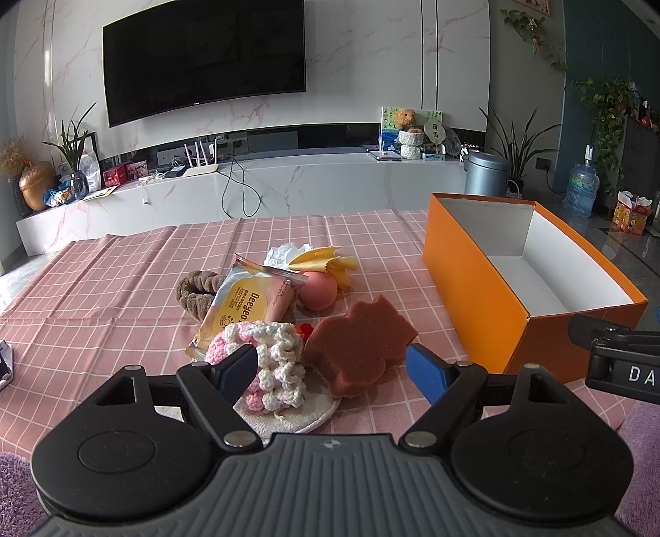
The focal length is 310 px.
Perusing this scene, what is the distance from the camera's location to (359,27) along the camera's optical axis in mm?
1352

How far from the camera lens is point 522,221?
0.476 metres

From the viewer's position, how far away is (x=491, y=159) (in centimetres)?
142.7

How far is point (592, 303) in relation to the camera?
0.324 meters

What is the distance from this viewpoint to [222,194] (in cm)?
161.2

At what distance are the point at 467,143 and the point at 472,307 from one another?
1900 millimetres

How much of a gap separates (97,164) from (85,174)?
0.127m

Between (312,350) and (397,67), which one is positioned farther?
(397,67)

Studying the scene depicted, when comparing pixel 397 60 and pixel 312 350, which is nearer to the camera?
pixel 312 350

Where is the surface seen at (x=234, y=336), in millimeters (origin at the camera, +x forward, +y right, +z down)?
(272, -89, 58)

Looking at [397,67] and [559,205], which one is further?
[559,205]

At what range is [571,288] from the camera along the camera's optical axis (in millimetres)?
375

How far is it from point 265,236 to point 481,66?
1919 mm

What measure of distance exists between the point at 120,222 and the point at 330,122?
1.476 meters

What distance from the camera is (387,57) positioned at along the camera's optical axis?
58.01 inches

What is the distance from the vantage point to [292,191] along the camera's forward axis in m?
1.649

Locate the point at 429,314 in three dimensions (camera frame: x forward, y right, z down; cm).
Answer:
(40.9, 13.7, 5.6)

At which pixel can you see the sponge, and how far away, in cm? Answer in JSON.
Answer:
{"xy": [360, 345], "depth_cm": 29.1}
